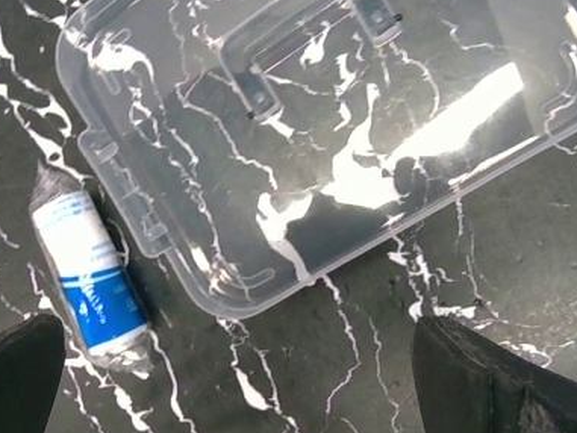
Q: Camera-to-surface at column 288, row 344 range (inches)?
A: about 12.1 inches
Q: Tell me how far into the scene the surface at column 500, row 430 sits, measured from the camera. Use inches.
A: about 3.8 inches
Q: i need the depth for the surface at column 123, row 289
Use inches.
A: about 11.9 inches
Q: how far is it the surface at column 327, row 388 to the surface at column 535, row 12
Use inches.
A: about 8.0 inches
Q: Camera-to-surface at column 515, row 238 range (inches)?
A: about 11.2 inches
